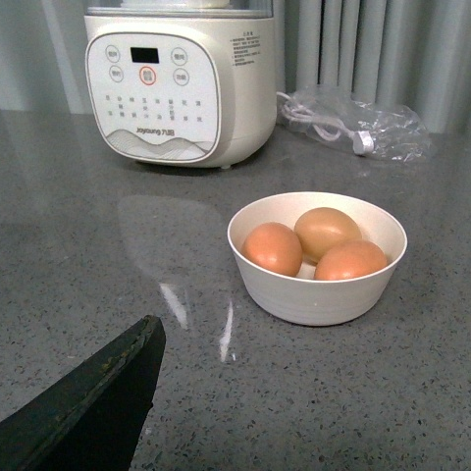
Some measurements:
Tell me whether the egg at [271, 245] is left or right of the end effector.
Left.
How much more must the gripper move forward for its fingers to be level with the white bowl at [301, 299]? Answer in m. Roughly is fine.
About 0.10 metres.
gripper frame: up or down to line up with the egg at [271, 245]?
Down.
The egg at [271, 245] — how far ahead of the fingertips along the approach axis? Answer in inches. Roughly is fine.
About 6 inches.
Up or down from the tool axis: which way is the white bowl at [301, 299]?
Down.
